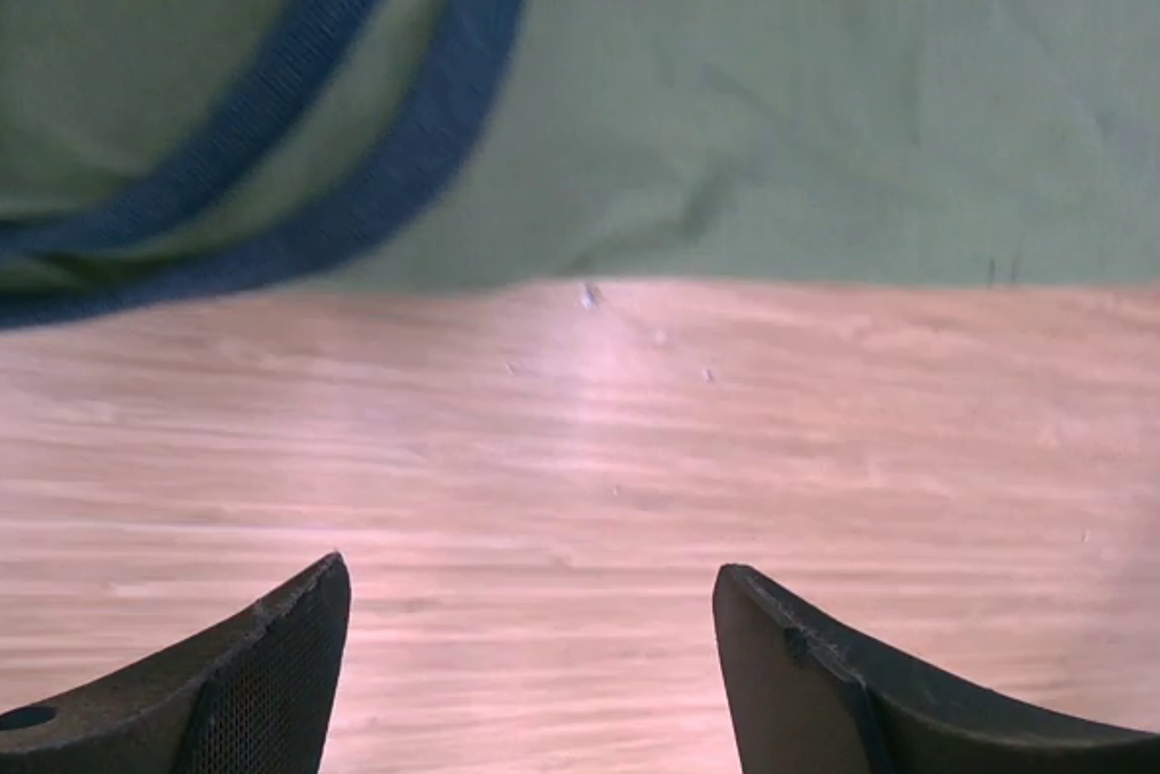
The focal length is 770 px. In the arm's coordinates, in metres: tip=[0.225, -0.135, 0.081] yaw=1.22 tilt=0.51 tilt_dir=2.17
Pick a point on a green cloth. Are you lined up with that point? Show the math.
Green cloth: pixel (903, 142)
Spot straight below the gripper: (459, 430)
Error right in the picture ≈ 0.125 m
Error up in the picture ≈ 0.071 m
Picture right, in the arm's axes = (cos(yaw), sin(yaw)) = (cos(1.22), sin(1.22)) = (0.344, 0.939)
Picture up, in the arm's axes = (-sin(yaw), cos(yaw)) = (-0.939, 0.344)
Move = error right · picture right + error up · picture up = 0.125 · (0.344, 0.939) + 0.071 · (-0.939, 0.344) = (-0.024, 0.142) m
Target = tip + move = (0.225, -0.135) + (-0.024, 0.142) = (0.201, 0.007) m
Distance to move = √((-0.024)² + 0.142²) = 0.144 m
Lined up (within 0.02 m)? 0.144 ≥ 0.02, so no
